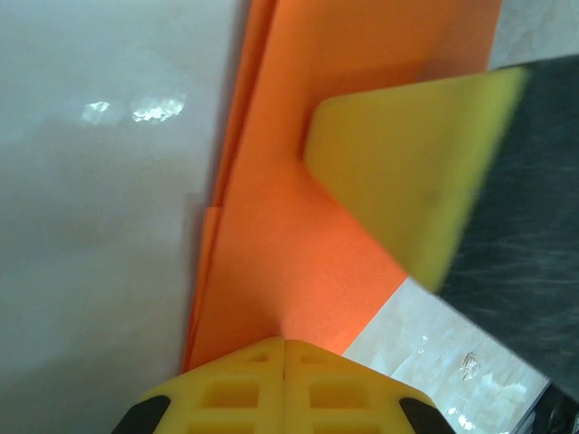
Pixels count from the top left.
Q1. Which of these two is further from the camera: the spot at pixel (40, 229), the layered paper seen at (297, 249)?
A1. layered paper seen at (297, 249)

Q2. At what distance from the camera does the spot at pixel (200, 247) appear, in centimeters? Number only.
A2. 7.4

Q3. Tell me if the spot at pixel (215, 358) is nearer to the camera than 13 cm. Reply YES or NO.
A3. YES

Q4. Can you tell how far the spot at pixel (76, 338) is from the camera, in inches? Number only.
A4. 2.5

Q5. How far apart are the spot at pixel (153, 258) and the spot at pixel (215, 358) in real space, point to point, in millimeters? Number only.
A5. 28

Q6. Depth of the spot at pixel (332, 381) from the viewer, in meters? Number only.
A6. 0.070

